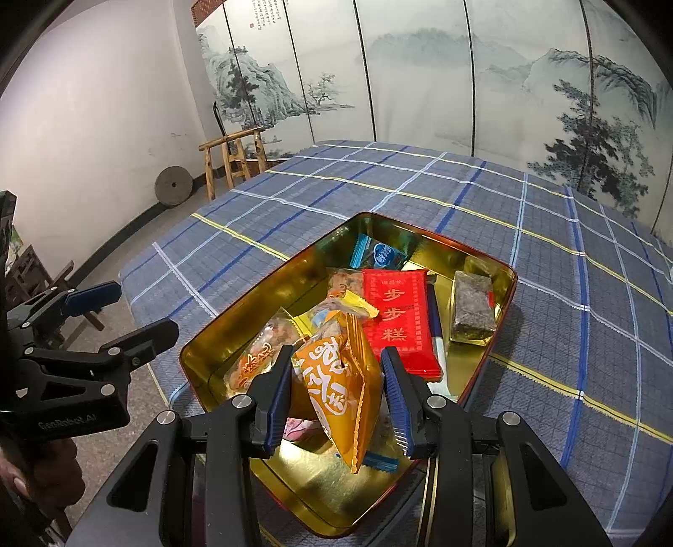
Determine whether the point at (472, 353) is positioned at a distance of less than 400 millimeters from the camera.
Yes
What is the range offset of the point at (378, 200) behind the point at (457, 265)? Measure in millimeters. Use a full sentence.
From the camera, the point at (378, 200) is more distant than the point at (457, 265) by 163 millimeters.
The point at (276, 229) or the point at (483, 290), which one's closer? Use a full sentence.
Of the two, the point at (483, 290) and the point at (276, 229), the one nearest the camera is the point at (483, 290).
